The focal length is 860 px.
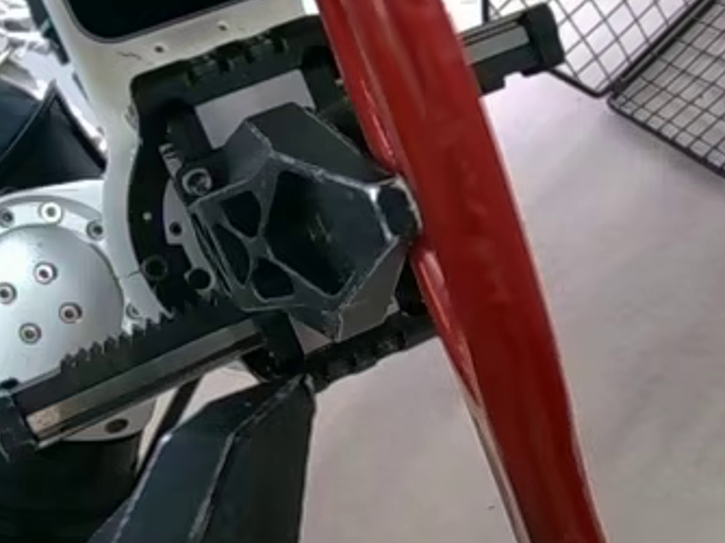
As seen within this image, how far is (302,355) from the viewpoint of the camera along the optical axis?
0.150 m

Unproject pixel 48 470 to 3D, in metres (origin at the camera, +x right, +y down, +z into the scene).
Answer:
(-0.086, 0.055, 0.244)

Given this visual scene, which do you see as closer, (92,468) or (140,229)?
(140,229)

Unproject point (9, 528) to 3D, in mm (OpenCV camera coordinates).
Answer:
(-97, 71, 243)

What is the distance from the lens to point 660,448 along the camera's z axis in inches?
10.11

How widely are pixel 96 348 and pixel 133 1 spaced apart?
61 mm

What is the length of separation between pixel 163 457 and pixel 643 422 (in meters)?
0.221

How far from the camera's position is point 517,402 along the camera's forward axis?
0.222ft

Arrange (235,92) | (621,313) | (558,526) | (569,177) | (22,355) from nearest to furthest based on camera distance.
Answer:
(558,526)
(235,92)
(22,355)
(621,313)
(569,177)

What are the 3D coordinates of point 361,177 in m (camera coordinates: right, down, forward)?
(0.000, -0.009, 0.081)

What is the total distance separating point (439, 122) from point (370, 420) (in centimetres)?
32.3

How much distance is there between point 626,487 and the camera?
25.8 cm

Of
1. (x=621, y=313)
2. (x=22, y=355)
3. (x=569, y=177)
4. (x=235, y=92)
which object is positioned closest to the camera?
(x=235, y=92)

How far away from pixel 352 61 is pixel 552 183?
32.7cm

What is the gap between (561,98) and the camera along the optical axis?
0.429m

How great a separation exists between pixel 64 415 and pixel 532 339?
10.6cm

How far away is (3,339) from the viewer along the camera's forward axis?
9.05 inches

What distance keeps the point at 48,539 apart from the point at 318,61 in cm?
17.0

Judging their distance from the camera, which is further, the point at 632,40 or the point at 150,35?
the point at 632,40

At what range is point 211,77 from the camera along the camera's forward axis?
0.483 ft

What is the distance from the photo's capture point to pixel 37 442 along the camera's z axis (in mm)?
148

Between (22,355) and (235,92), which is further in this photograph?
(22,355)

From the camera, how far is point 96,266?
0.760 ft
